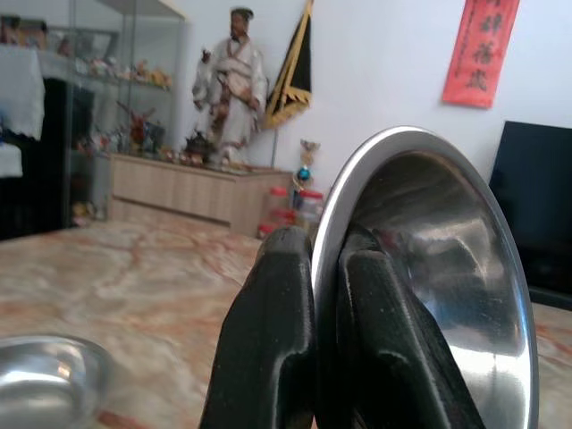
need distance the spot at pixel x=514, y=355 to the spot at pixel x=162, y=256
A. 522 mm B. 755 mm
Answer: B
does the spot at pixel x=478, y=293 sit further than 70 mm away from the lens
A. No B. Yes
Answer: B
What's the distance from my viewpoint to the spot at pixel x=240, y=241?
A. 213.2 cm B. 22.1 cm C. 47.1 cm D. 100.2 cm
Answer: D
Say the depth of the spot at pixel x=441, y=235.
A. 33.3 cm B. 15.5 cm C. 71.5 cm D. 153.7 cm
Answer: B
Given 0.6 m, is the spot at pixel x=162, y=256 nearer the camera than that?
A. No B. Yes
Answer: A
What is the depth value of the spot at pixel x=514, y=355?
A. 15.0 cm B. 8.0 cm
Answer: A
